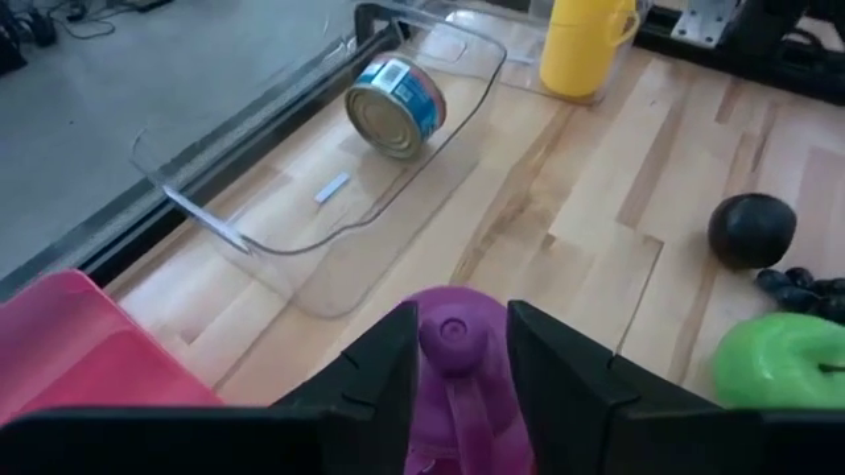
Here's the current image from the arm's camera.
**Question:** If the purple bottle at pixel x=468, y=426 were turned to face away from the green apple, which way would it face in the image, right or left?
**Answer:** Left.

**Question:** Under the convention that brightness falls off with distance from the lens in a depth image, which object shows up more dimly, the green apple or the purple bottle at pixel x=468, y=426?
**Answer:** The green apple.

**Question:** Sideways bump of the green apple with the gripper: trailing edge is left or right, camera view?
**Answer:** Left.

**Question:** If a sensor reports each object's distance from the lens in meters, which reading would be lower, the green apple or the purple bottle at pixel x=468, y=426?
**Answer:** The purple bottle.

